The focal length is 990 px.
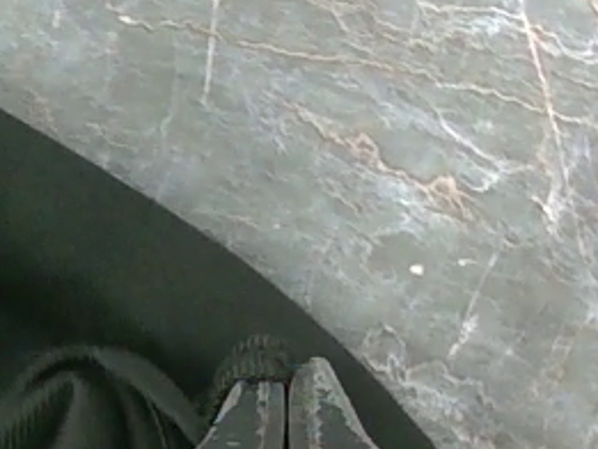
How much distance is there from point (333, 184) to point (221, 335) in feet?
0.20

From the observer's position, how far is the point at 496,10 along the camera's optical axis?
0.26 metres

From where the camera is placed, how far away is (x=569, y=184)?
0.849ft

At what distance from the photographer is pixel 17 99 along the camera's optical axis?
24.2 centimetres

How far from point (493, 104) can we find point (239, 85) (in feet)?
0.22

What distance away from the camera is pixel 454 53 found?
0.26 m

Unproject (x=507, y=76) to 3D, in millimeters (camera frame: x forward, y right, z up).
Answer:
(261, 55, 38)

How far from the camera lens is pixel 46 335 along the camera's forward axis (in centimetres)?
20.6

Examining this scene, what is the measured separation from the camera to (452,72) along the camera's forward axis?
0.26 metres

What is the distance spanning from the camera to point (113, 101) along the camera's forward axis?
0.805 feet

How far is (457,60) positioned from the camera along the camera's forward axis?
0.26 m

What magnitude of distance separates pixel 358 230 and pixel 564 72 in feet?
0.23

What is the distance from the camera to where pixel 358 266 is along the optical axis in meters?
0.25

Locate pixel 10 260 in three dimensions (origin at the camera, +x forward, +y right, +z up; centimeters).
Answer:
(20.6, -6.0, -0.8)

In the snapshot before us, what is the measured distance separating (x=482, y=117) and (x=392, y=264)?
4.5 cm

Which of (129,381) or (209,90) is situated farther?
(209,90)

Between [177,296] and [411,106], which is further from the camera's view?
[411,106]

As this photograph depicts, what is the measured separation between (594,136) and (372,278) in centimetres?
7.1

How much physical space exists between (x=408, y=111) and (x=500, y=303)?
0.05 metres

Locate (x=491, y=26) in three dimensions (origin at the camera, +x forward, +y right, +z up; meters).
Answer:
(0.262, 0.051, 0.052)
